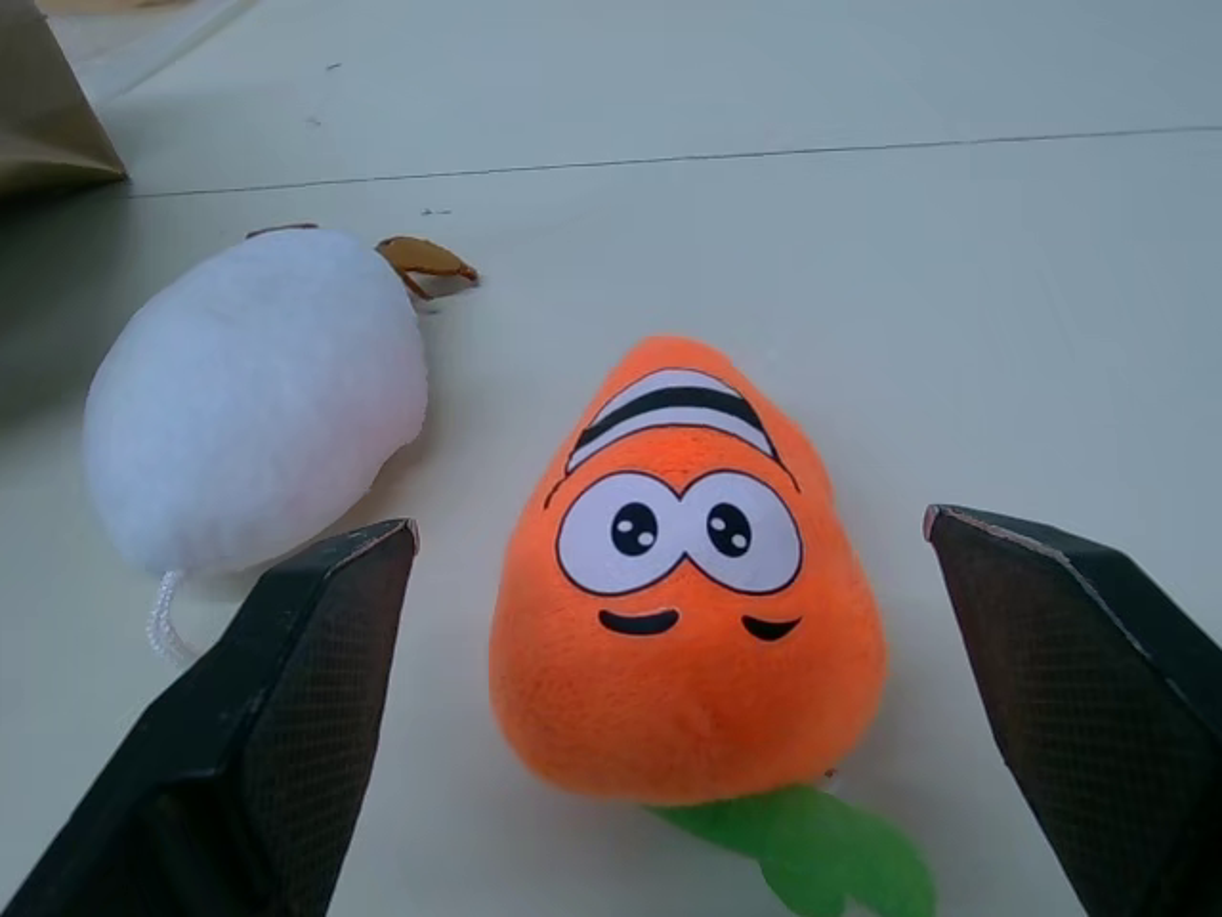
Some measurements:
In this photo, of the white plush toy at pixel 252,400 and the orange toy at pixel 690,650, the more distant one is the white plush toy.
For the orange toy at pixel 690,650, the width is 6 centimeters.
